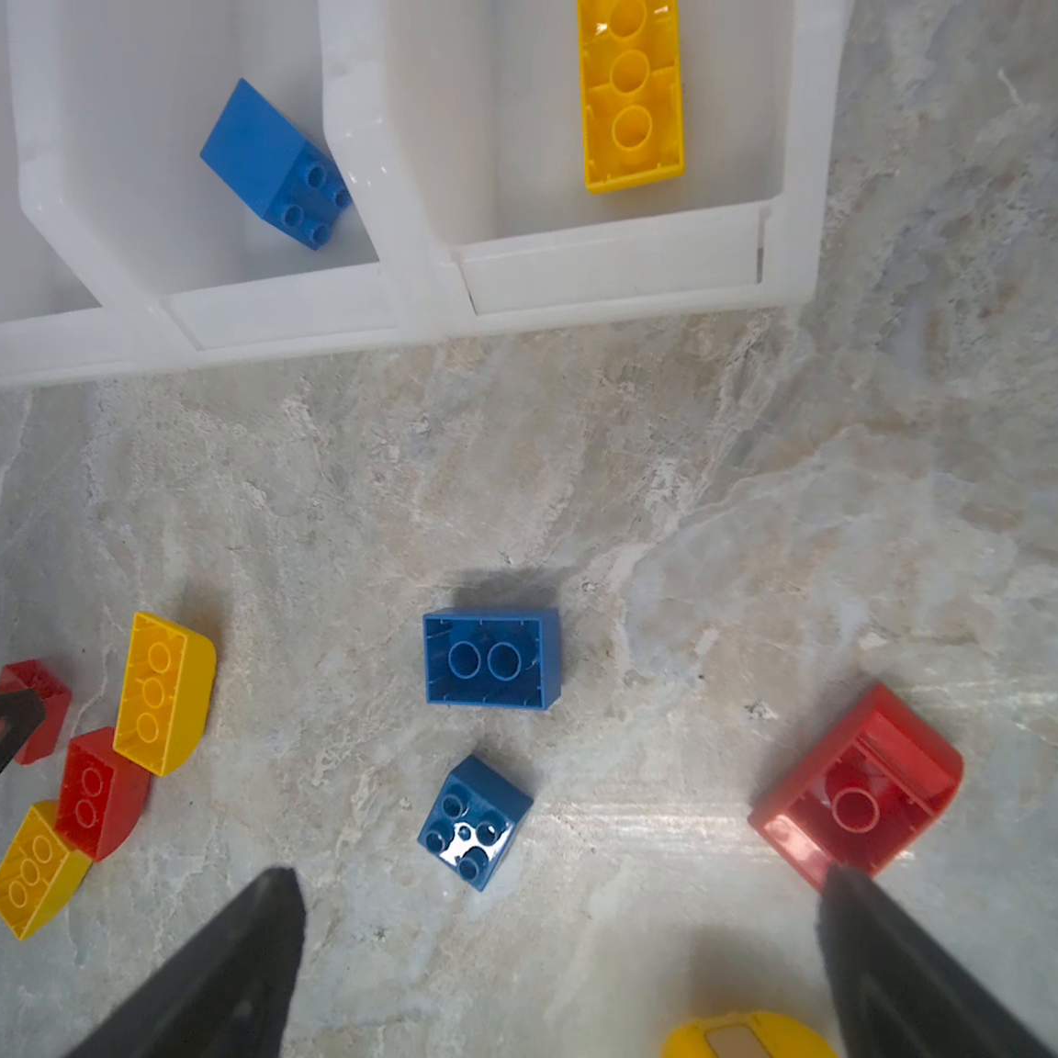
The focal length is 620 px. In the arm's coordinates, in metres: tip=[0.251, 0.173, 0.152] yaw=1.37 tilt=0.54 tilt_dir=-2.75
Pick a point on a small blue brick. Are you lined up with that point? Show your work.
Small blue brick: pixel (267, 163)
Spot straight below the gripper: (678, 688)
Offset right in the image ≈ -0.144 m
Offset up in the image ≈ 0.180 m
Image right, in the arm's axes = (cos(yaw), sin(yaw)) = (cos(1.37), sin(1.37)) = (0.199, 0.980)
Image up, in the arm's axes = (-sin(yaw), cos(yaw)) = (-0.980, 0.199)
Move = offset right × image right + offset up × image up = -0.144 × (0.199, 0.980) + 0.180 × (-0.980, 0.199) = (-0.205, -0.105) m
New position = tip + move = (0.251, 0.173) + (-0.205, -0.105) = (0.046, 0.068) m
Distance to move = √((-0.205)² + (-0.105)²) = 0.230 m
Lined up (within 0.02 m)? 0.230 ≥ 0.02, so no
